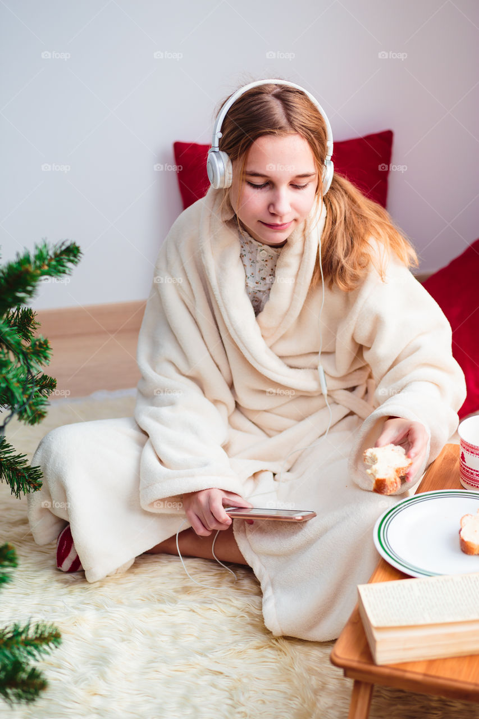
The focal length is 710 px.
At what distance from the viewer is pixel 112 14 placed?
2.15 m

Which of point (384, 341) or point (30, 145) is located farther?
point (30, 145)

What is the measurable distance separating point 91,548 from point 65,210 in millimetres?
1394

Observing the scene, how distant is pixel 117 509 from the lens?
1.30 metres

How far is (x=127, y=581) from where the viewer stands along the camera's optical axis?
1.31m

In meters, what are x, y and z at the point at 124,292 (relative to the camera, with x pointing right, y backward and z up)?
(-0.40, -2.49, 0.23)

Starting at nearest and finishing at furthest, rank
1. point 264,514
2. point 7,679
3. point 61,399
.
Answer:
point 7,679 < point 264,514 < point 61,399

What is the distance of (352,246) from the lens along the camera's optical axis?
1.34 meters

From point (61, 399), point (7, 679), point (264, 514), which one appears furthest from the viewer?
point (61, 399)

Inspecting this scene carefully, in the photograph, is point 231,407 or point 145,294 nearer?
point 231,407

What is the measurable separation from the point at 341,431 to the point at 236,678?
1.69 feet

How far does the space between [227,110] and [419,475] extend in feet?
2.28

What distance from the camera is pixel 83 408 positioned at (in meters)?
2.06

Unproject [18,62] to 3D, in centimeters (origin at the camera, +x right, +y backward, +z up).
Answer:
(-67, -217, 90)

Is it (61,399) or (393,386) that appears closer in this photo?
(393,386)

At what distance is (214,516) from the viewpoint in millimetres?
1206

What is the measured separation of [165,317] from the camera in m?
1.46

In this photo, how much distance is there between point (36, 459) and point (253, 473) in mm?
410

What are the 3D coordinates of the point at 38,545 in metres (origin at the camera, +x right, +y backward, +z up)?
(-0.40, -1.43, -0.37)

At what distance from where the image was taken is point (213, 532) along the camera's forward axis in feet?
4.38

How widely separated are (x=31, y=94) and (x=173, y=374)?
128 cm

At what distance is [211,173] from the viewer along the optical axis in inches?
49.0

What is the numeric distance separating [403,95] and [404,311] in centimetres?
127
